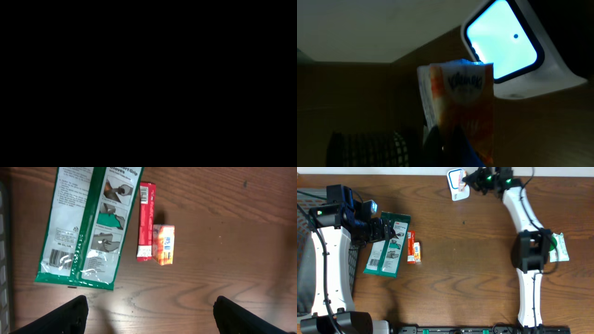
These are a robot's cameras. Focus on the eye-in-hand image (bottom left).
My fingers vs the green packet located at (88,217): how far apart, left to right?
Left: 107 mm.
